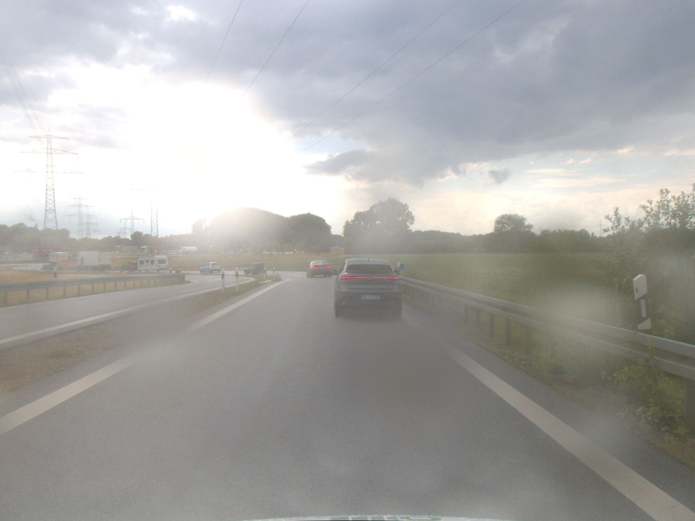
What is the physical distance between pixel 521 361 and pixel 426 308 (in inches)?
413

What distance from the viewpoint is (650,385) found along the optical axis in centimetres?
866

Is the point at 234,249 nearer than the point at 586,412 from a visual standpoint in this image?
No

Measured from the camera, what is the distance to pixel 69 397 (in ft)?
24.8

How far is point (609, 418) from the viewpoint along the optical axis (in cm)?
705

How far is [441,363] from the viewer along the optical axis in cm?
1027

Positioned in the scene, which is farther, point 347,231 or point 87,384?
point 347,231

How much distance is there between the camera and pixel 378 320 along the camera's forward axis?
17.3 m

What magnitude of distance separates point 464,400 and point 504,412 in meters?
0.79

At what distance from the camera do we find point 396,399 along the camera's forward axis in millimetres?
7709

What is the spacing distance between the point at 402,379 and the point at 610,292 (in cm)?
282

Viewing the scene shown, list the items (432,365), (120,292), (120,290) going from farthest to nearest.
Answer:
(120,290) → (120,292) → (432,365)

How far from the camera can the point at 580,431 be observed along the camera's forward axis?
245 inches

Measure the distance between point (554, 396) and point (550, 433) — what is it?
1.61 m

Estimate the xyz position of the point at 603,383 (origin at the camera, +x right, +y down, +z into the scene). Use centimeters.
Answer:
(314, 144, 862)

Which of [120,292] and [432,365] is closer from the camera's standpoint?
[432,365]

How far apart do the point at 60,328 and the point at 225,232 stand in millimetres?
17278

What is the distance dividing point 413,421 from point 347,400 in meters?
1.17

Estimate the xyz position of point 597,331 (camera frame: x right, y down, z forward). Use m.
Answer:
(2.67, 0.72, 7.49)

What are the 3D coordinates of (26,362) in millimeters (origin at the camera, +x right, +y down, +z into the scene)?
(-4843, 1472, 10606)

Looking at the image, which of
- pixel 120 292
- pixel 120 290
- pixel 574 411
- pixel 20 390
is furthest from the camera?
pixel 120 290

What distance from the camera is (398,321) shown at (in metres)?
17.3

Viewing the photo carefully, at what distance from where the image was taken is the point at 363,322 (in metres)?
17.2
